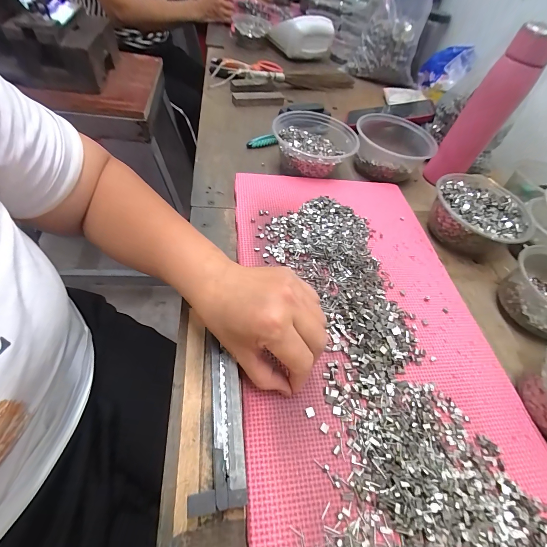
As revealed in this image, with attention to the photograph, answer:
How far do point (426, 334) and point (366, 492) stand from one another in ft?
0.538

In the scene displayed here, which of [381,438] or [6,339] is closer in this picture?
[6,339]

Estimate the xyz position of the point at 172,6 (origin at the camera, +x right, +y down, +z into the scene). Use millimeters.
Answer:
(-286, -756, 792)

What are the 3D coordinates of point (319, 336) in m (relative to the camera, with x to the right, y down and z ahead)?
(0.035, 0.047, 0.209)

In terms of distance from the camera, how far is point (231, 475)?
19.0cm

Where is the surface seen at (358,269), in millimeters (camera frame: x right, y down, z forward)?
(99, -4, 324)

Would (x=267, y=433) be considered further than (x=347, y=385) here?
No

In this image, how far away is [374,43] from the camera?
29.21 inches

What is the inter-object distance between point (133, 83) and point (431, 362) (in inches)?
31.25

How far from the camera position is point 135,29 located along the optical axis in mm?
848

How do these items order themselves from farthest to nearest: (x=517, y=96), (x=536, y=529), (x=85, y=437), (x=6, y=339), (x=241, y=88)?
(x=241, y=88) → (x=517, y=96) → (x=85, y=437) → (x=536, y=529) → (x=6, y=339)

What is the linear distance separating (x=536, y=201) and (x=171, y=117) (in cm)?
91.3

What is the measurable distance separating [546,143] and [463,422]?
634 millimetres

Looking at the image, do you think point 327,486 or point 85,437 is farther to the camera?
point 85,437

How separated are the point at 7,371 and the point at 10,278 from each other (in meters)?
0.060

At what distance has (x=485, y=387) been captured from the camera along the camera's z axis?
27.4 centimetres

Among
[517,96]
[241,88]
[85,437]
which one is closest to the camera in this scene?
[85,437]

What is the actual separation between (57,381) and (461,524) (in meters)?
0.357

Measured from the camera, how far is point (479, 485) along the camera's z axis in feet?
0.721

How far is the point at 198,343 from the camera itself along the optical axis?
0.891 feet

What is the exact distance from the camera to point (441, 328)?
30.8cm

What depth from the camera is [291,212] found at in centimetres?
37.5

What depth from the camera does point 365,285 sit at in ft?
1.027
